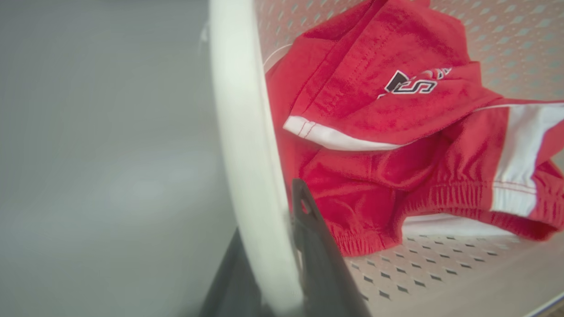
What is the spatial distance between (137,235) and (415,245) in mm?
252

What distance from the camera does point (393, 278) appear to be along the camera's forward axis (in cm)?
15.5

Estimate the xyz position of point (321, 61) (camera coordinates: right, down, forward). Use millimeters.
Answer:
(32, -77, 179)

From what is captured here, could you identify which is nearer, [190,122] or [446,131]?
[446,131]

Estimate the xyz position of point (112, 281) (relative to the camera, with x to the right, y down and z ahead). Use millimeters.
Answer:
(-160, 116, 203)

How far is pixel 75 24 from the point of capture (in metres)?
0.206

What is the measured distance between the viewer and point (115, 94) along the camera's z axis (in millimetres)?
220

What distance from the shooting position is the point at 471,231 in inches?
6.78

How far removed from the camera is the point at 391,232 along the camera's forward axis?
0.182m

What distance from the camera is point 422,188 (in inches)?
6.21

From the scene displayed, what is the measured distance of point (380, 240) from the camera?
0.587ft

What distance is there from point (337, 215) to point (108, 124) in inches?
9.03

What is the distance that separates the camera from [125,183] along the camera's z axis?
21.5 centimetres

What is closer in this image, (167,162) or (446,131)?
(446,131)

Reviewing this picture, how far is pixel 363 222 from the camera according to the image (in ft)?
0.596

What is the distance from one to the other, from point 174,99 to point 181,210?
0.365 feet

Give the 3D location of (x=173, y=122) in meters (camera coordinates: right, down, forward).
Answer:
(-0.108, -0.036, 0.227)

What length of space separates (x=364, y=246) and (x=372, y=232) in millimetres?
14

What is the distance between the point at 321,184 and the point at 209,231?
0.394 ft

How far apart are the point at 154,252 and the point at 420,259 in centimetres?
23.6
